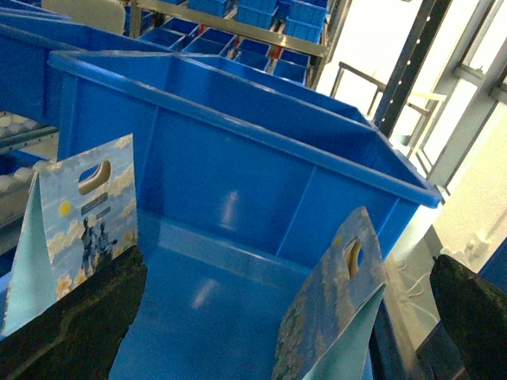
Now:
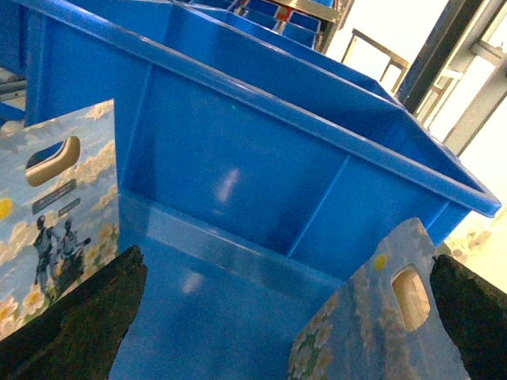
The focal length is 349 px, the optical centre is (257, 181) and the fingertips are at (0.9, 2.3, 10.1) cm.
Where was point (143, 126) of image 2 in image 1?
[152, 155]
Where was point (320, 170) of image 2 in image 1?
[295, 181]
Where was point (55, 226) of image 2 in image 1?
[94, 226]
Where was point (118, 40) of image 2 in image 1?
[132, 90]
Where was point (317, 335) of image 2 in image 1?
[297, 307]
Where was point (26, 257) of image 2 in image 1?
[76, 246]
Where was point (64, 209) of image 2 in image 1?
[100, 214]
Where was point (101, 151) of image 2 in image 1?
[124, 172]
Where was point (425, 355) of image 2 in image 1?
[357, 289]
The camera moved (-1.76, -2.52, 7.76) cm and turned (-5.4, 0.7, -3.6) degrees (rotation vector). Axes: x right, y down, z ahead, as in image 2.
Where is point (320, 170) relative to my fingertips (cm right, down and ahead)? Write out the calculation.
Match in image 1: (295, 181)
Lens distortion: small
Without the rotation = (295, 181) rotated by (5.4, -0.7, 3.6) degrees = (292, 150)
Disparity in x = 292 - 320 = -28 px
Pixels from centre = 292 - 257 = 35 px
Depth = (focal length × move right - pixels from centre × move ahead) / disparity = (349 × (-1.76) - 35 × 7.76) / (-28) = (-614.24 - 271.6) / (-28) = -885.84 / (-28) = 31.6 cm
Right of the camera = (x - centre x) × depth / focal length = (320 - 257) × 31.6 / 349 = 5.7 cm
Down from the camera = (y - centre y) × depth / focal length = (170 - 181) × 31.6 / 349 = -1.0 cm
From the fingertips = (right, down, depth) - fingertips = (5.7, -1.0, 31.6) - (0.9, 2.3, 10.1) = (4.8, -3.3, 21.5) cm
Is that point where the fingertips would close? no
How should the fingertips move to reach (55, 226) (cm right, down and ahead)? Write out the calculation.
Match in image 1: (94, 226)
Lens distortion: small
Without the rotation = (94, 226) rotated by (5.4, -0.7, 3.6) degrees = (88, 183)
Disparity in y = 183 - 226 = -43 px
Pixels from centre = 183 - 181 = 2 px
Depth = (focal length × move down - pixels from centre × move ahead) / disparity = (349 × (-2.52) - 2 × 7.76) / (-43) = (-879.48 - 15.52) / (-43) = -895 / (-43) = 20.8 cm
Right of the camera = (x - centre x) × depth / focal length = (55 - 257) × 20.8 / 349 = -12.0 cm
Down from the camera = (y - centre y) × depth / focal length = (226 - 181) × 20.8 / 349 = 2.7 cm
From the fingertips = (right, down, depth) - fingertips = (-12.0, 2.7, 20.8) - (0.9, 2.3, 10.1) = (-12.9, 0.4, 10.7) cm
Is that point where the fingertips would close? no
